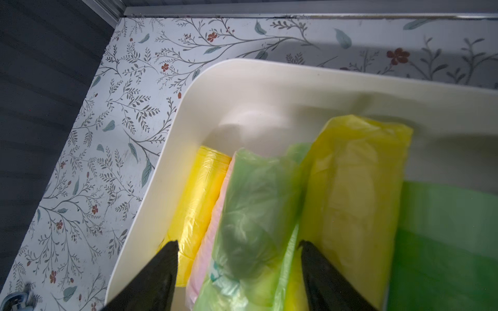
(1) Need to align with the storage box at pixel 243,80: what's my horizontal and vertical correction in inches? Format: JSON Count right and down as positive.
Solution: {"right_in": 0.0, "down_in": -2.8}
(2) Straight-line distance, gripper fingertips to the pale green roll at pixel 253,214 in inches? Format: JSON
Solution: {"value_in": 0.8}
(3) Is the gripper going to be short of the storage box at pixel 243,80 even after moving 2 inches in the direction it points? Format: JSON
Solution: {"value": true}
